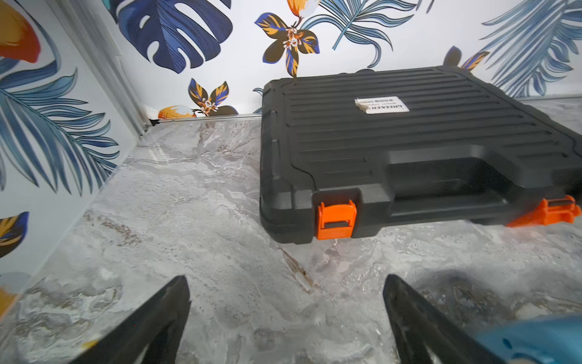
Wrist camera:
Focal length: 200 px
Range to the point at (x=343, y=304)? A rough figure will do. Looks like 19 cm.
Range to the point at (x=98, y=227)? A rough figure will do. Looks like 26 cm.
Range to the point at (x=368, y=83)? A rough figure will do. Looks like 34 cm.
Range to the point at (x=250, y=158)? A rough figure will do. Looks like 34 cm.
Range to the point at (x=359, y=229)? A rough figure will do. Looks like 20 cm.
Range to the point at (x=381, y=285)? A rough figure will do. Looks like 20 cm.
